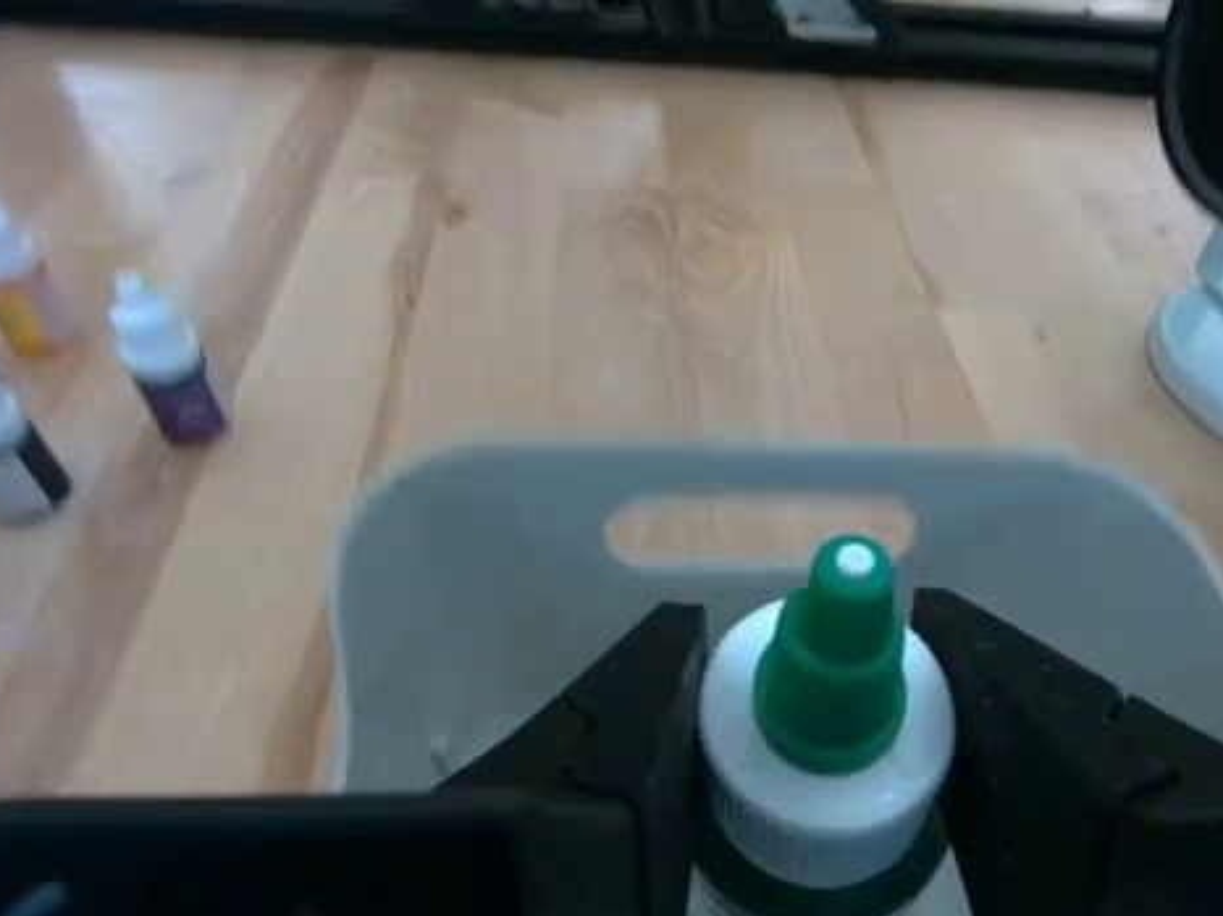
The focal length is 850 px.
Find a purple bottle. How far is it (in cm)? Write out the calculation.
Pixel: (161, 353)
Opposite edges: (118, 274), (209, 440)
Apparent span = √((209 - 118)² + (440 - 274)²) = 189 px
Physical span ≈ 4.9 cm
Distance = focal length · physical span / apparent span = 850 · 4.9 / 189 = 22.0 cm
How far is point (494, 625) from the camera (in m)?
0.168
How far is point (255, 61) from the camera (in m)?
0.406
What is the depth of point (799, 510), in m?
0.246
